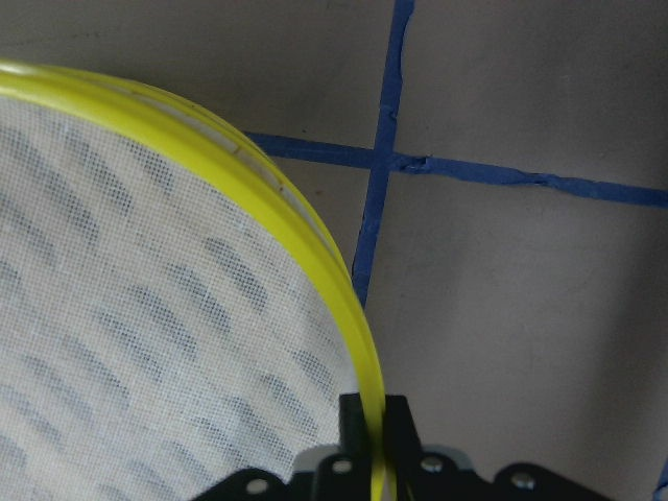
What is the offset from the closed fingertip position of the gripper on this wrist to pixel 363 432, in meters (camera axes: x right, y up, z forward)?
(-0.004, 0.008, -0.027)

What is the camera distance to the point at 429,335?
0.910 ft

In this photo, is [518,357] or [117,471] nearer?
[117,471]

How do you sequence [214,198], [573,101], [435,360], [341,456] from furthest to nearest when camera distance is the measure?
[435,360]
[573,101]
[214,198]
[341,456]

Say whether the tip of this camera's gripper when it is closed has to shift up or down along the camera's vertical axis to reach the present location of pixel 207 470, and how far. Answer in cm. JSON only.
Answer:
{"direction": "down", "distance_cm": 2.1}

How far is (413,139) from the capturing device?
0.811 ft

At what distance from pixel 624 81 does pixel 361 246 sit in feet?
0.54

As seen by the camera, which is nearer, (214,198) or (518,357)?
(214,198)

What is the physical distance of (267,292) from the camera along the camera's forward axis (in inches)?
6.06

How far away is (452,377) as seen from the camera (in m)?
0.29

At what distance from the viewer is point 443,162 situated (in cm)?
25.2

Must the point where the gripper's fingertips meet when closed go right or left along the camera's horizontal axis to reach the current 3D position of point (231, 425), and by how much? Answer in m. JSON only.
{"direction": "left", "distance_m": 0.048}

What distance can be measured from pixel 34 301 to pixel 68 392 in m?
0.03

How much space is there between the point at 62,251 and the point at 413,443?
116mm

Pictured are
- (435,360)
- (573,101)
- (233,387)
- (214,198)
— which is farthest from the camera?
(435,360)

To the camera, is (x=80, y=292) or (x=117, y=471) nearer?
(x=80, y=292)

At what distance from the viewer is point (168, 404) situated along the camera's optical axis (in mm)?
165

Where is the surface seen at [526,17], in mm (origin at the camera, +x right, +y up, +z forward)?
(94, 115, 239)

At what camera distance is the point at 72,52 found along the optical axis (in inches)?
8.55

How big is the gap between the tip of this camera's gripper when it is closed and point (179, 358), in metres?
0.07

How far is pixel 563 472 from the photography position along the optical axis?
316 mm

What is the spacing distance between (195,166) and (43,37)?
0.16 meters

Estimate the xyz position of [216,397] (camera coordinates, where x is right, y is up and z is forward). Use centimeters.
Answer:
(-4.1, -5.0, 16.5)

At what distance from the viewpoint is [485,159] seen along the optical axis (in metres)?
0.26

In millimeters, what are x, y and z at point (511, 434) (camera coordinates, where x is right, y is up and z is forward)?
(110, -115, 303)

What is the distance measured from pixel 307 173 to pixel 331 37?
0.07 meters
